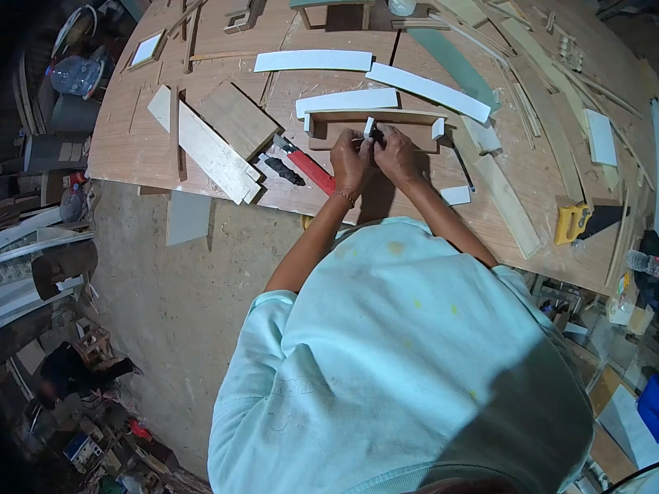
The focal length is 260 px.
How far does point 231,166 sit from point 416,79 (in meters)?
0.427

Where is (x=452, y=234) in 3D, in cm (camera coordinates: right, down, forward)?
(18.3, -2.0, 35.0)

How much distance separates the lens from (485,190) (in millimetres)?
454

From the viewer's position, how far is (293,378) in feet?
0.623

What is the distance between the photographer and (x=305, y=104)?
1.516 ft

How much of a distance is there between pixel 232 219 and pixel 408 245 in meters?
1.263

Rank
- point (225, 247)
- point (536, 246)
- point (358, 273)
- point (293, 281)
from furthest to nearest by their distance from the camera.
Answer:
point (225, 247)
point (536, 246)
point (293, 281)
point (358, 273)

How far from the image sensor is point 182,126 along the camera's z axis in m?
0.505

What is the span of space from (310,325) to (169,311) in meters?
1.827

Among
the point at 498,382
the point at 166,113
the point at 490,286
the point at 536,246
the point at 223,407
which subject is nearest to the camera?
the point at 498,382

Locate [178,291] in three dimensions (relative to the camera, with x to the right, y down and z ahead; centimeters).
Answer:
(-105.2, 29.1, 151.8)

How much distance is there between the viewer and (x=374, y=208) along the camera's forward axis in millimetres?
495

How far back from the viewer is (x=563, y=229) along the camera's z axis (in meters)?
0.418

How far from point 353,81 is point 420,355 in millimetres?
518

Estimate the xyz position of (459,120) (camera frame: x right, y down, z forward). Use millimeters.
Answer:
(256, -262, 420)

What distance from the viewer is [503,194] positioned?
42.1 centimetres

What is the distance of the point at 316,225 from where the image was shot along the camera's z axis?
382 millimetres

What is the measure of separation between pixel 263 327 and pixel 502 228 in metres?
0.503

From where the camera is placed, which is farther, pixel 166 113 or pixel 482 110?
pixel 166 113

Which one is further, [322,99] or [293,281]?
[322,99]

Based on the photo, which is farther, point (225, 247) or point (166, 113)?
point (225, 247)

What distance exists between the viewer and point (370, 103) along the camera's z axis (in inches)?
17.21

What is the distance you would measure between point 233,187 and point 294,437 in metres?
0.487
